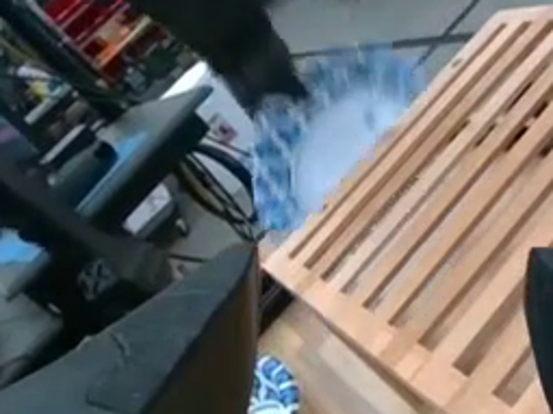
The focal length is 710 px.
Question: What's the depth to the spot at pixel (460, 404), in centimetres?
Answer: Roughly 26.9 centimetres

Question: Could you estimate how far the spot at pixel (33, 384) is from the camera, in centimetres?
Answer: Roughly 6.8 centimetres

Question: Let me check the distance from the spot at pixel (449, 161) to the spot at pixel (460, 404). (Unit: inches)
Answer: Roughly 6.4 inches

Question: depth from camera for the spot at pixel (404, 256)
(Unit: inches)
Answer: Roughly 13.9 inches

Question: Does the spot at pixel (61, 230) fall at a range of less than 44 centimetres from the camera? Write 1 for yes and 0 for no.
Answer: 0

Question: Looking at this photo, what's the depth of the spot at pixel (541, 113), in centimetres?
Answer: Roughly 37.6 centimetres

